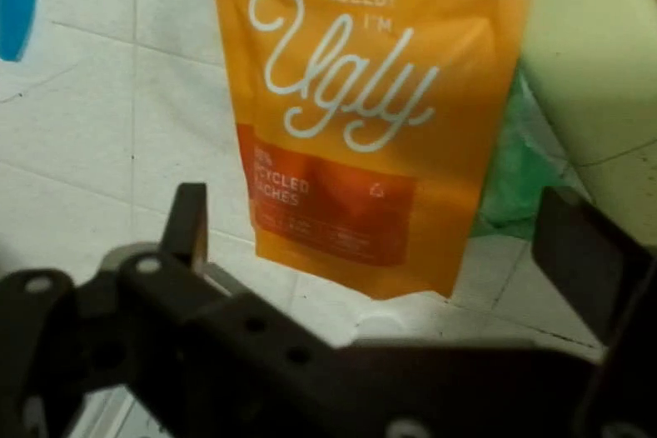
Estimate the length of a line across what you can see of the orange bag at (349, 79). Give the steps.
Real span ≈ 12.7 cm
Opposite edges: (228, 79), (512, 79)
Span in pixels = 512 − 228 = 284 px
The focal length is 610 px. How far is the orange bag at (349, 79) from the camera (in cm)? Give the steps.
Depth = focal length × real span / span in pixels = 610 × 12.7 / 284 = 27.3 cm
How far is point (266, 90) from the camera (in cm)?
27.4
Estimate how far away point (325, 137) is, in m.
0.26
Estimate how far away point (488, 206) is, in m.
0.26
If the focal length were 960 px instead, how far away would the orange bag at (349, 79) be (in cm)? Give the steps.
Depth = focal length × real span / span in pixels = 960 × 12.7 / 284 = 42.9 cm
